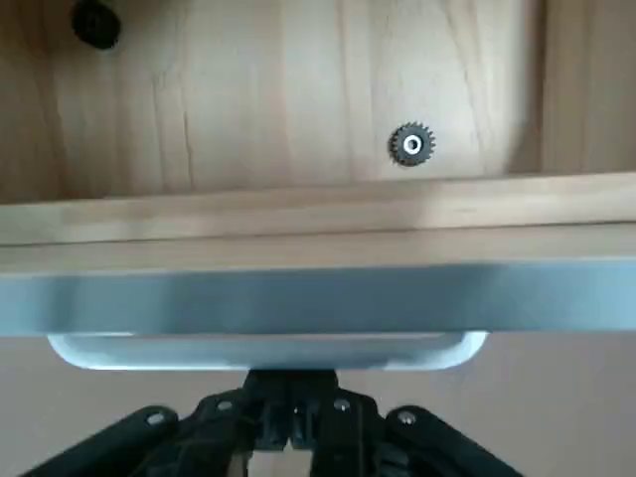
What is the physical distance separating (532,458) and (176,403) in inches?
15.65

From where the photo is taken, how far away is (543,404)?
394mm

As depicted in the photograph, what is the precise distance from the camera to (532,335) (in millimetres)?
384

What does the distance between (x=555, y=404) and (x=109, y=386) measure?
497 millimetres

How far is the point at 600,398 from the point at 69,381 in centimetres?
59.2

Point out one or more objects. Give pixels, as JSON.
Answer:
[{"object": "small toothed black wheel", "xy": [411, 144]}]

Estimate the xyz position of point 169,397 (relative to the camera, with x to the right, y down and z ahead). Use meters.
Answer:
(-0.177, 0.180, 0.446)

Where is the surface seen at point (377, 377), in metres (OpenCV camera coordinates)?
(0.060, 0.144, 0.410)

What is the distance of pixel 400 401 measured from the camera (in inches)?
16.22

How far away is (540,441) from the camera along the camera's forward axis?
401 mm

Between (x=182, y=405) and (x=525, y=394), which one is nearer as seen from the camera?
(x=525, y=394)

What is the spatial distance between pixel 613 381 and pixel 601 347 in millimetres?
38

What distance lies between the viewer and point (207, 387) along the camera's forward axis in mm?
435

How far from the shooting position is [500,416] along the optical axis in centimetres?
40.2

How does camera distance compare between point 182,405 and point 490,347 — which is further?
point 182,405

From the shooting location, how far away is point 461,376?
399mm

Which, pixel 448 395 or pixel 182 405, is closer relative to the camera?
pixel 448 395

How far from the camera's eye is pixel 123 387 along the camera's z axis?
17.80 inches
